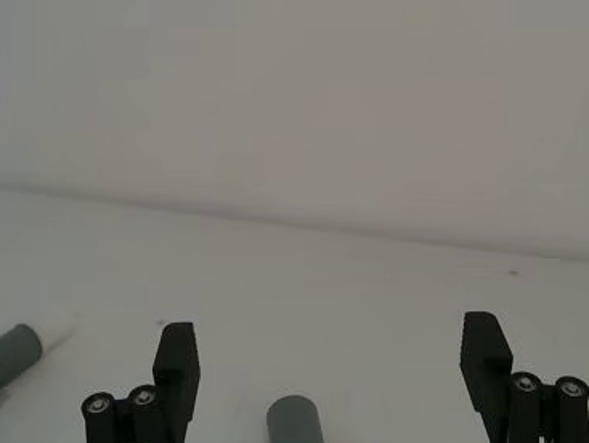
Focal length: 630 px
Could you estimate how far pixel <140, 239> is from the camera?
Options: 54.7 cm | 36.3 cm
54.7 cm
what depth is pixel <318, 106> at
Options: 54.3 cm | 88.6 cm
54.3 cm
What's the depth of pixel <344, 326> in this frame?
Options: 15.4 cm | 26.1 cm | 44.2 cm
44.2 cm
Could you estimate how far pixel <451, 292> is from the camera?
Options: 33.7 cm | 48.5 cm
48.5 cm
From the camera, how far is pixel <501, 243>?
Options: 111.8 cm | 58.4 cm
58.4 cm
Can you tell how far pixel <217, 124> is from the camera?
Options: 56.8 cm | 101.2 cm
56.8 cm
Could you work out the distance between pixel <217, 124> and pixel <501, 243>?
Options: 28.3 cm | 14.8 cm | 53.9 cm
28.3 cm
